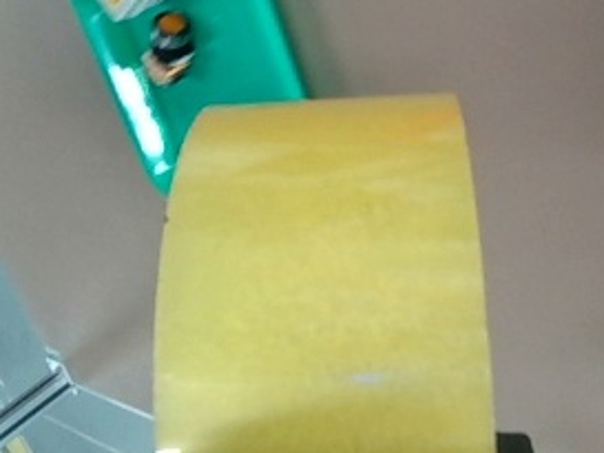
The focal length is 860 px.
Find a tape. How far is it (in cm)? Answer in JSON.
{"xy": [326, 432], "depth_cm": 11.8}
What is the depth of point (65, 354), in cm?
142.7
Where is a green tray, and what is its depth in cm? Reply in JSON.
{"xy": [242, 62], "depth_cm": 76.3}
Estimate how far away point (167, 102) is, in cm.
86.2
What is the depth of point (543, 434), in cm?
78.3
